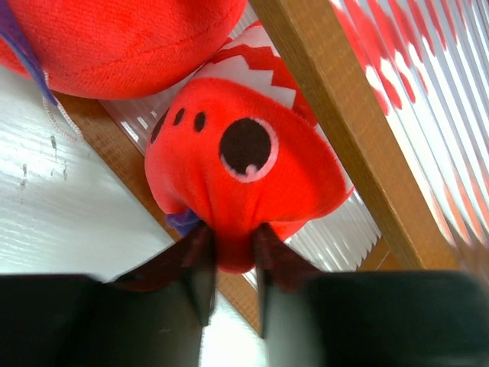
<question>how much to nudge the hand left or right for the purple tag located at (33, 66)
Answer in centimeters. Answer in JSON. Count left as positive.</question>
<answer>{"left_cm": 6.0}</answer>
